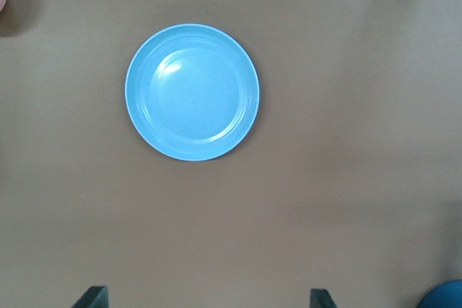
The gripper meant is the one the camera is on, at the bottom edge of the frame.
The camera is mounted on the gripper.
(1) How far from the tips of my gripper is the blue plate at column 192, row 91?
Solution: ~0.403 m.
